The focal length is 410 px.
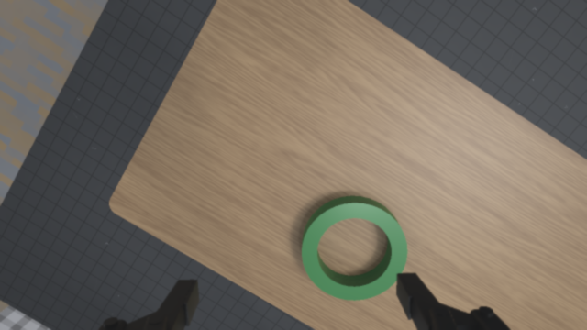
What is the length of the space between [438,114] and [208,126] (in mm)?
232

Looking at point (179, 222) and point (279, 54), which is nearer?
point (279, 54)

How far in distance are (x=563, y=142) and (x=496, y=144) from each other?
0.066 meters

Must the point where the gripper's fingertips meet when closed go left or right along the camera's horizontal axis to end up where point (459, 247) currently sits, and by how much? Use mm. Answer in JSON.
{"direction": "right", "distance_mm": 177}

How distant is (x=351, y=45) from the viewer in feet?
1.310

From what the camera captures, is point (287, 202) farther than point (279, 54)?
Yes

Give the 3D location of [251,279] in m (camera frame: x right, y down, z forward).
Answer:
(-0.047, 0.128, 0.461)

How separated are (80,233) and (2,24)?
1136mm

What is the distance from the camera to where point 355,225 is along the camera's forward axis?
0.442m

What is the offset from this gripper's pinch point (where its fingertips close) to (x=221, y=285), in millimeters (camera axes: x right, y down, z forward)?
(-83, 85, 293)

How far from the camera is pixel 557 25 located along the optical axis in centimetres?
38.8

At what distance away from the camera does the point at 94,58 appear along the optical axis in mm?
413

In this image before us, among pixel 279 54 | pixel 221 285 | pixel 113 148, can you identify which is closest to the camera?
pixel 279 54

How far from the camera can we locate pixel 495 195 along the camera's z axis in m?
0.428

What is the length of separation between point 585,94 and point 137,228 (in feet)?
1.572

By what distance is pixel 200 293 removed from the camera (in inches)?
18.46

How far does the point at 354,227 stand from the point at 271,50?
0.202m

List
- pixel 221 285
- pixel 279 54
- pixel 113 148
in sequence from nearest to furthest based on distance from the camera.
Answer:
pixel 279 54
pixel 113 148
pixel 221 285

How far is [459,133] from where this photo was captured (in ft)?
1.360

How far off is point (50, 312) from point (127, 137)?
0.770ft

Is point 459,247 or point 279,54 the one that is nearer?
point 279,54

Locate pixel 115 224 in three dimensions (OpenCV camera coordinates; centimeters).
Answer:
(-19.6, 6.5, 45.4)

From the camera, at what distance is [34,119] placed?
51.66 inches

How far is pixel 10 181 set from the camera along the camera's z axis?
1.364 meters

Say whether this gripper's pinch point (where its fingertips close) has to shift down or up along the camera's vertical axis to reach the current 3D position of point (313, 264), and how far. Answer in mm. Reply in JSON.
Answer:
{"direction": "down", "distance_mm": 52}

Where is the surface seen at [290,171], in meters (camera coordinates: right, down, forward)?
(-0.003, 0.007, 0.431)

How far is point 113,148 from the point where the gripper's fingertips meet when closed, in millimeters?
331
